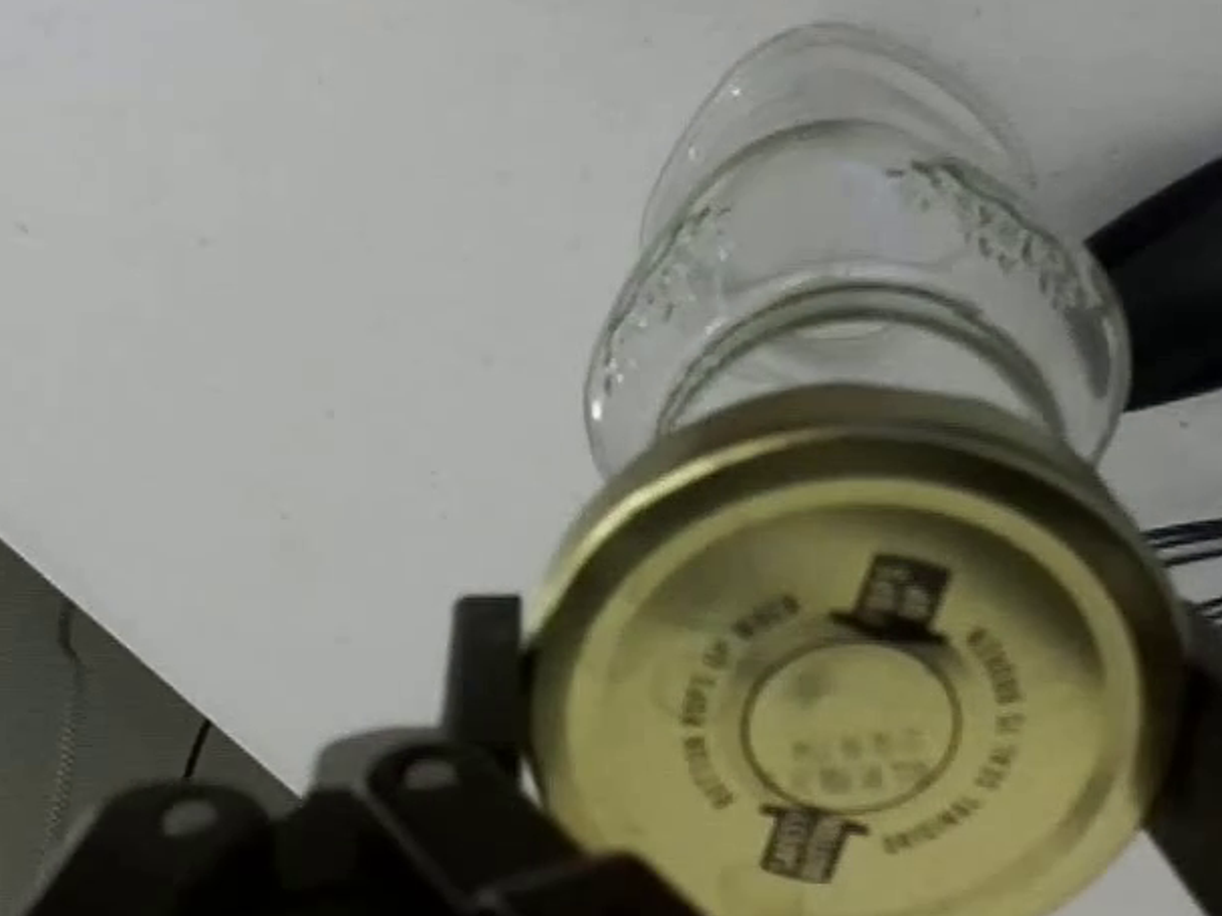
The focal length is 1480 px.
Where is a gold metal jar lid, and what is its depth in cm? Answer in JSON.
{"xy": [858, 651], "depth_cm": 14.6}
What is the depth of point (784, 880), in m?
0.157
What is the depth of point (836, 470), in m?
0.138
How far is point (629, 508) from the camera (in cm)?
14.2
